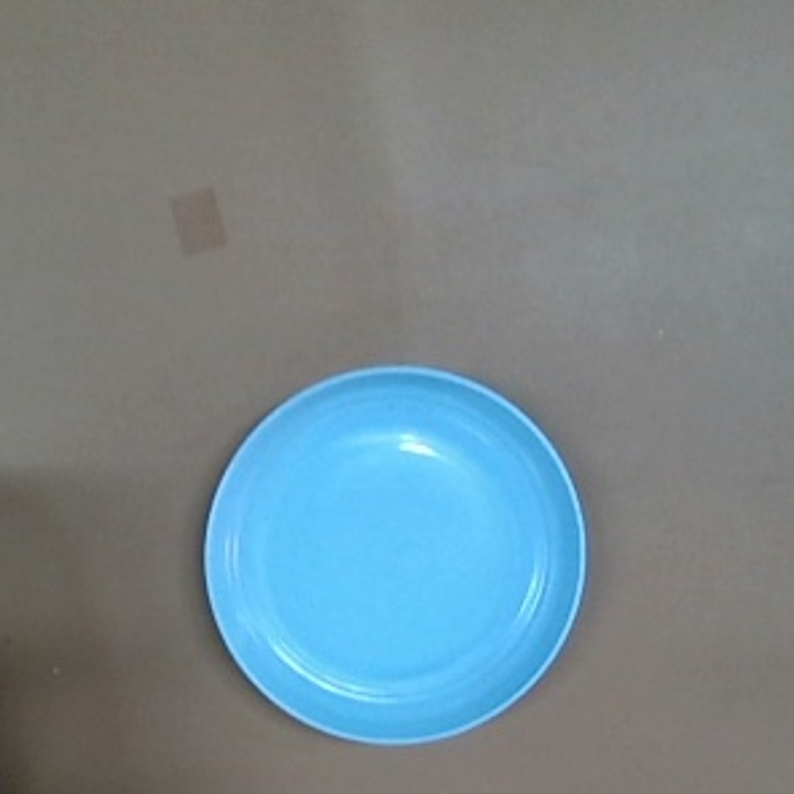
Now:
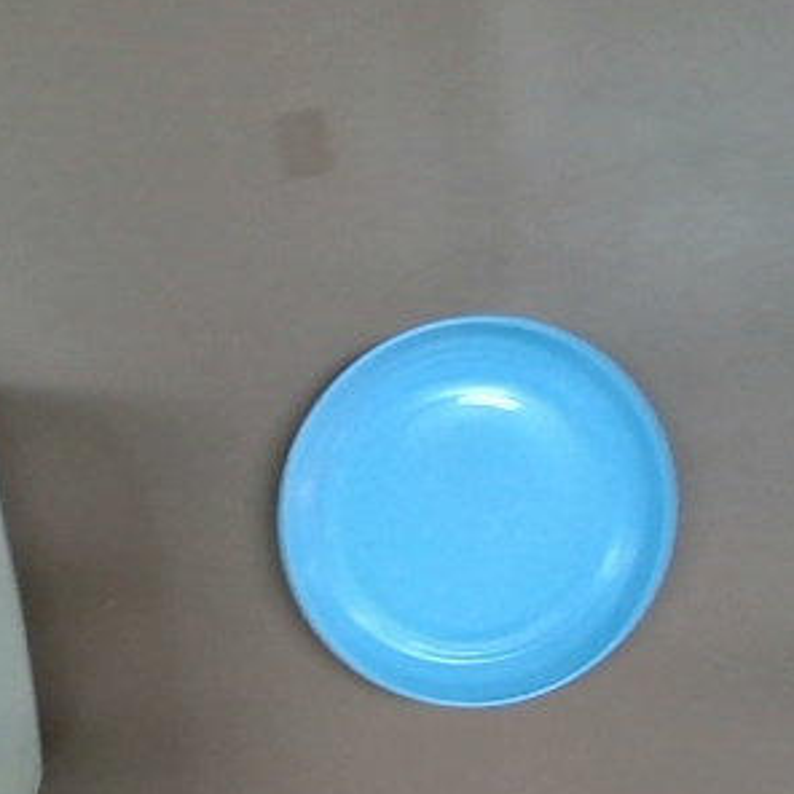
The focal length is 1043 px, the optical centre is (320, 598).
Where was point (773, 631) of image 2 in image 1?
[702, 646]
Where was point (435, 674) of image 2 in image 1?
[373, 714]
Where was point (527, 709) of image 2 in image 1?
[468, 741]
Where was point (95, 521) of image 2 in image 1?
[33, 593]
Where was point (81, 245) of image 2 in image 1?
out of view
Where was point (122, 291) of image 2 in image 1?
[40, 373]
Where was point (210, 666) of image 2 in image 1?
[156, 724]
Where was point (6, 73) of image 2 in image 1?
out of view
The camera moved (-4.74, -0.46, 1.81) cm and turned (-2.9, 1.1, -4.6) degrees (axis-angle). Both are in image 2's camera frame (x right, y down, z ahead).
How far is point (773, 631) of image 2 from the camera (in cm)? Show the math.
Same point in image 1: (702, 646)
Lens distortion: small
Without the rotation = (702, 646) rotated by (2.9, -1.1, 4.6) degrees = (676, 622)
Disparity in x = 676 - 773 = -97 px
Pixels from centre = 676 - 320 = 356 px
Depth = (focal length × move right - pixels from centre × move ahead) / disparity = (1043 × (-4.74) - 356 × 1.81) / (-97) = (-4943.82 - 644.36) / (-97) = -5588.18 / (-97) = 57.6 cm
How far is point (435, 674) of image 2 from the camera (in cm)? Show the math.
Same point in image 1: (373, 714)
Lens distortion: small
Without the rotation = (373, 714) rotated by (2.9, -1.1, 4.6) degrees = (345, 664)
Disparity in x = 345 - 435 = -90 px
Pixels from centre = 345 - 320 = 25 px
Depth = (focal length × move right - pixels from centre × move ahead) / disparity = (1043 × (-4.74) - 25 × 1.81) / (-90) = (-4943.82 - 45.25) / (-90) = -4989.07 / (-90) = 55.4 cm
